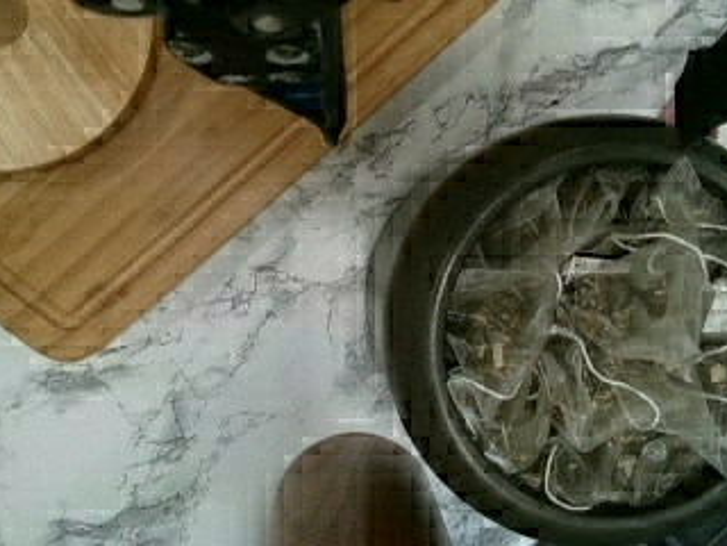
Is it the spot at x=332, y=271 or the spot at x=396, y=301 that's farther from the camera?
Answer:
The spot at x=332, y=271 is the more distant one.
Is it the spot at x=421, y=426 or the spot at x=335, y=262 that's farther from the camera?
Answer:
The spot at x=335, y=262 is the more distant one.
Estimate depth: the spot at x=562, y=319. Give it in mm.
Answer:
The camera is 241 mm from the spot at x=562, y=319.
